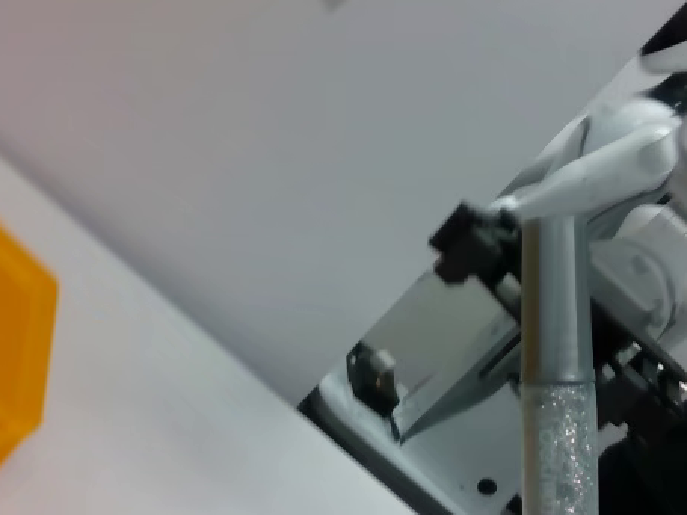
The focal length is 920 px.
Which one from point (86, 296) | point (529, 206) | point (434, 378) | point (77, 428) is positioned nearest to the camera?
point (77, 428)

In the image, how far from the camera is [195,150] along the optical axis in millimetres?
741

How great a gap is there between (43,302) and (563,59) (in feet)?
1.485

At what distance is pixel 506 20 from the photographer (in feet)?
2.280

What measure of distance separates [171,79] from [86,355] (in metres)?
0.240

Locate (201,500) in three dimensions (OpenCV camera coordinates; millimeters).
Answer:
(-89, 152, 568)

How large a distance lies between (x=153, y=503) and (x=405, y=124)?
351 mm

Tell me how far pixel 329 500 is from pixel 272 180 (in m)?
0.257

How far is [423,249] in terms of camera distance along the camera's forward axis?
2.479 feet

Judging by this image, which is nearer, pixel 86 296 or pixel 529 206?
pixel 86 296

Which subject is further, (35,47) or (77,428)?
(35,47)

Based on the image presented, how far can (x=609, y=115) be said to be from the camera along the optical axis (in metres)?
1.938

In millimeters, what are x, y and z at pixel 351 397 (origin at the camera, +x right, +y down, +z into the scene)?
(17, 320, 2074)

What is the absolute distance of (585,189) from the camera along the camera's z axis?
1.819 m

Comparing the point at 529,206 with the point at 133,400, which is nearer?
the point at 133,400

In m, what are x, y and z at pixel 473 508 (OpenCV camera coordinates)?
(0.301, 0.582, 2.113)

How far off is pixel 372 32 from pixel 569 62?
0.150 m

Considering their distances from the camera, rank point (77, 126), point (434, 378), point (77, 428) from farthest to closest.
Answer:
point (434, 378) → point (77, 126) → point (77, 428)

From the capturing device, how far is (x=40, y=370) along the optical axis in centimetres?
41.4

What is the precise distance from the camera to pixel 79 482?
0.504 m

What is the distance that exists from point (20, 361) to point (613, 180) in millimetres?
1554

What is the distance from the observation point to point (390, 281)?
0.766 meters

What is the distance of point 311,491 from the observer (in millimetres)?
669
